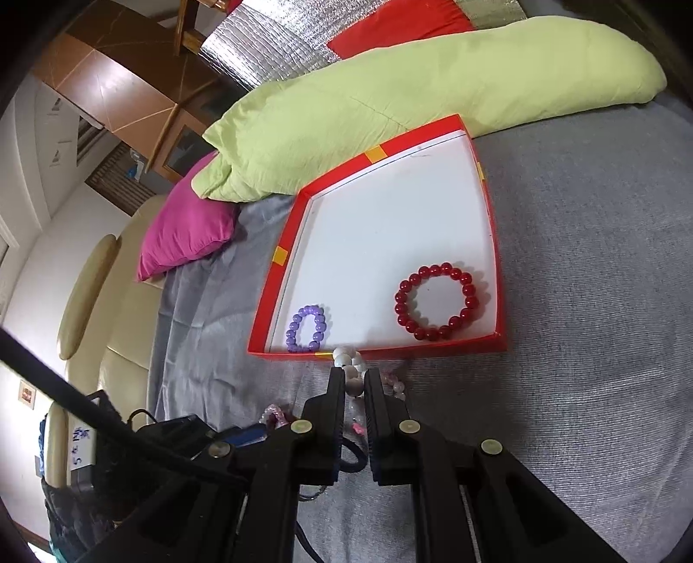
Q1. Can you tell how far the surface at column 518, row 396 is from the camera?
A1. 12.7 cm

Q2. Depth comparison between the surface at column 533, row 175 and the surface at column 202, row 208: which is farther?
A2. the surface at column 202, row 208

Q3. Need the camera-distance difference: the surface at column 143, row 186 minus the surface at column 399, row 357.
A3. 286.6 cm

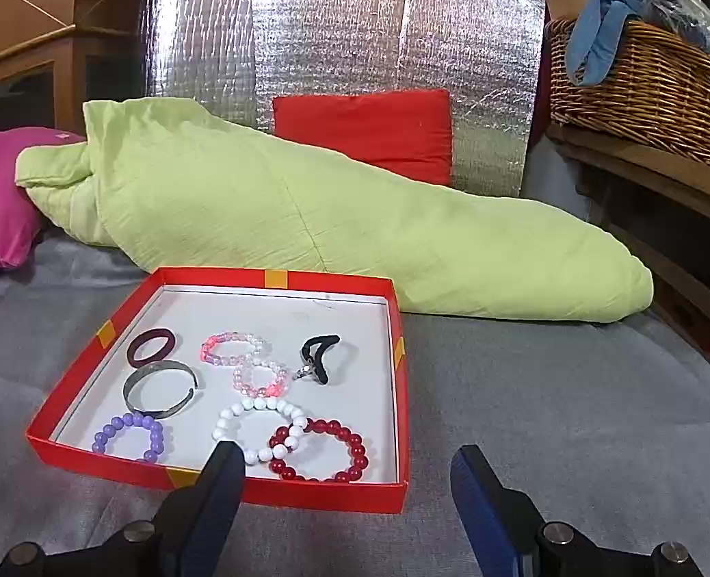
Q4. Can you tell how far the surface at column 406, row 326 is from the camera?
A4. 43.1 cm

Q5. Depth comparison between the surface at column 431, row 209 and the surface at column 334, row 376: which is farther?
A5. the surface at column 431, row 209

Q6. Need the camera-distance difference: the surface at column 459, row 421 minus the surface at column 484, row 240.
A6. -14.8 cm

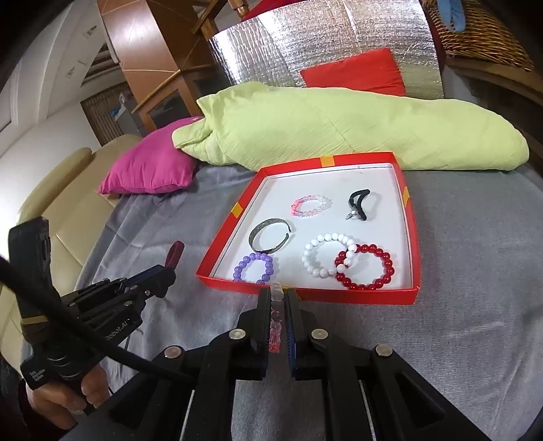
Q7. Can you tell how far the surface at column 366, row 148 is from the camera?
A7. 32.5 cm

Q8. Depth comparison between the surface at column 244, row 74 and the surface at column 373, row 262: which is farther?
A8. the surface at column 244, row 74

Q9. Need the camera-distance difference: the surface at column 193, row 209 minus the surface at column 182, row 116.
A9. -33.4 cm

